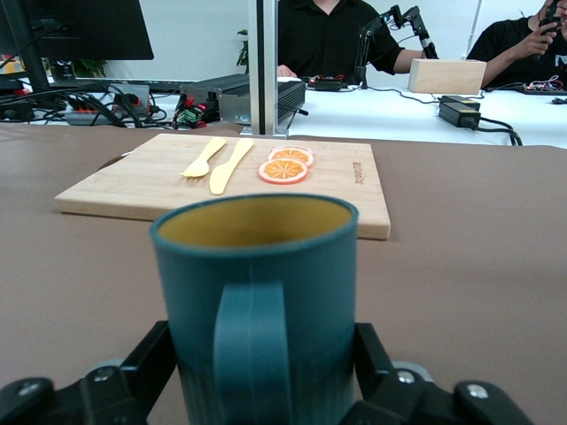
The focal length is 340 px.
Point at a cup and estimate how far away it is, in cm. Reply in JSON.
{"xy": [257, 266], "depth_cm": 10.5}
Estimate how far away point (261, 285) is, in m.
0.106
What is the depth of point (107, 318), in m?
0.223
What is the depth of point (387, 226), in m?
0.303
